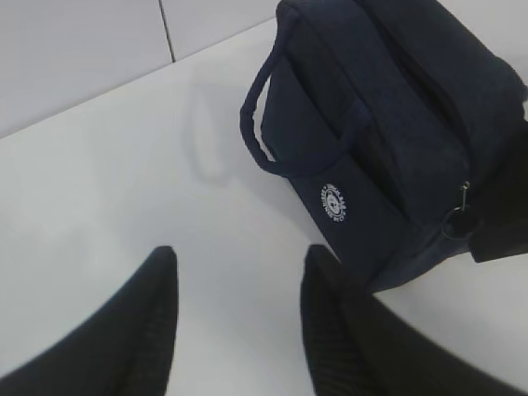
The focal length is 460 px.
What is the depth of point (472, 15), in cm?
62.5
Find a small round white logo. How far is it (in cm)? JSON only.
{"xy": [332, 199], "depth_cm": 37.5}
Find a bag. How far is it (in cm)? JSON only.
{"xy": [392, 123], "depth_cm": 29.0}
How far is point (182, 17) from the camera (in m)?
0.559
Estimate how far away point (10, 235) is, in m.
0.474
